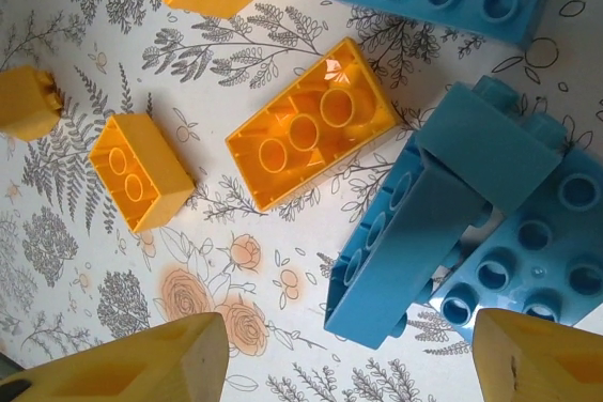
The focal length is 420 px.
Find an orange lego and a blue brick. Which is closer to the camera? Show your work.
Orange lego: pixel (336, 109), depth ≈ 13.8 cm
Blue brick: pixel (588, 232), depth ≈ 10.4 cm
Compare the depths: 10.4 < 13.8
Closer to the camera: blue brick
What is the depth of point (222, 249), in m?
0.201
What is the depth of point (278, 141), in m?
0.148
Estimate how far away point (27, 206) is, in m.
0.295
